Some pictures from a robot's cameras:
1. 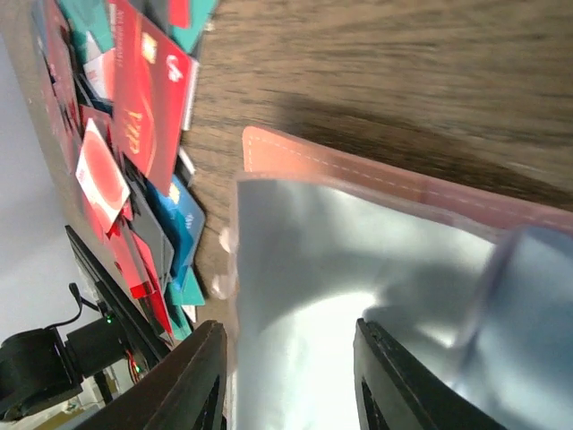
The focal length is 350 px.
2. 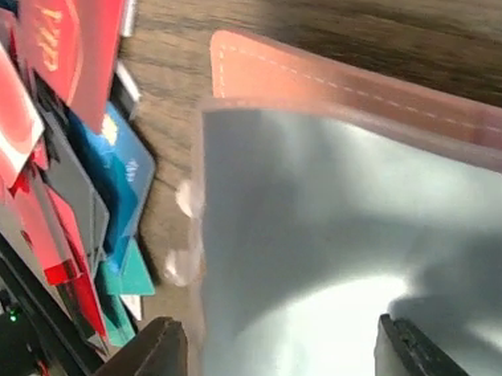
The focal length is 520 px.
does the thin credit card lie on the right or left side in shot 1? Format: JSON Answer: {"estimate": "left"}
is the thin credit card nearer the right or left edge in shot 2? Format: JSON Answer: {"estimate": "left"}
